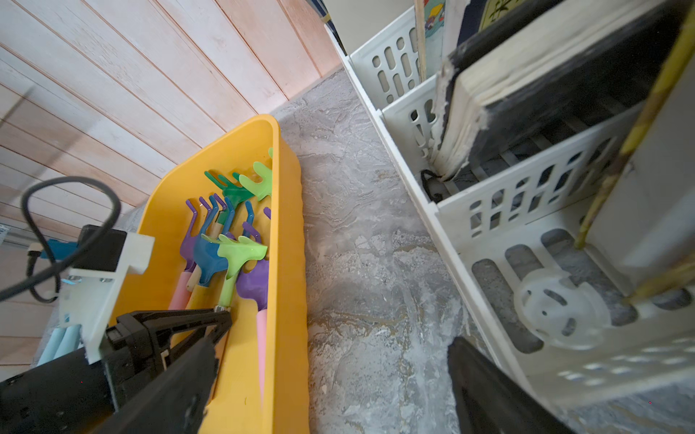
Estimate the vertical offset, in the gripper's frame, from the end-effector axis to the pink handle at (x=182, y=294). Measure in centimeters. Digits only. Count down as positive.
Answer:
13.0
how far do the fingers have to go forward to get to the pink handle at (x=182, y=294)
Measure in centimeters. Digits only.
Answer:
16.4
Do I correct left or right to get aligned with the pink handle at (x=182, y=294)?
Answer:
left
